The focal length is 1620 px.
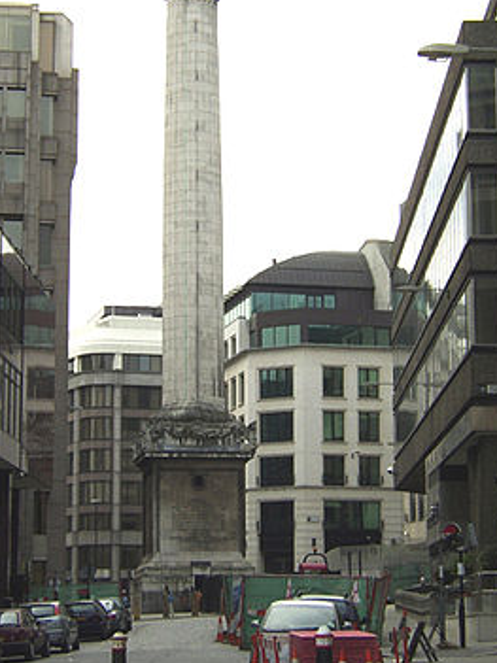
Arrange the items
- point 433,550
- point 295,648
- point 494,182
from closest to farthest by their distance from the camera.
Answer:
point 295,648 → point 494,182 → point 433,550

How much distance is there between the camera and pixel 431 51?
74.0 feet

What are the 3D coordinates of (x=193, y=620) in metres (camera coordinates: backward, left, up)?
(-70.34, 2.37, -12.47)

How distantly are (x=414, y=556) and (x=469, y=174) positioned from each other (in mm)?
29963

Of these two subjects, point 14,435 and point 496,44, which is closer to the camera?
point 496,44

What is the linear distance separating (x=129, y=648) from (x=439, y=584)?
12.9 metres

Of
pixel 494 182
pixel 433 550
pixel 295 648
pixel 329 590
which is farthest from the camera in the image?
pixel 433 550

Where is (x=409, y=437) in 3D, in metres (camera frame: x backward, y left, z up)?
(-74.72, -7.37, -4.85)

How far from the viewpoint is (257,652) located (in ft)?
86.8

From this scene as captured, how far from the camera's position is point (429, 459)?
67799 millimetres

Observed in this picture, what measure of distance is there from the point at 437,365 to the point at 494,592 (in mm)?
16567

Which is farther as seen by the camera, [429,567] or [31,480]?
[31,480]

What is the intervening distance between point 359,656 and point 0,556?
4508 centimetres

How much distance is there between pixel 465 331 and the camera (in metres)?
53.8

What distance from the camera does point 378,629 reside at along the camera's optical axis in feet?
134

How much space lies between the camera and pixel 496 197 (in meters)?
52.8

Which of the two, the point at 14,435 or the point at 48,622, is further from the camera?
the point at 14,435

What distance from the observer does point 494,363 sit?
51.6 metres

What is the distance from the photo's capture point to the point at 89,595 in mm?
76700

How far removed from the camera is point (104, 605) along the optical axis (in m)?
58.5

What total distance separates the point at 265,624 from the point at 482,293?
24.8 metres

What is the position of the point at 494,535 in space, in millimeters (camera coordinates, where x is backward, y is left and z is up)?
(-54971, -8271, -6868)

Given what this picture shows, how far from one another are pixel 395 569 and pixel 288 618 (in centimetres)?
4104
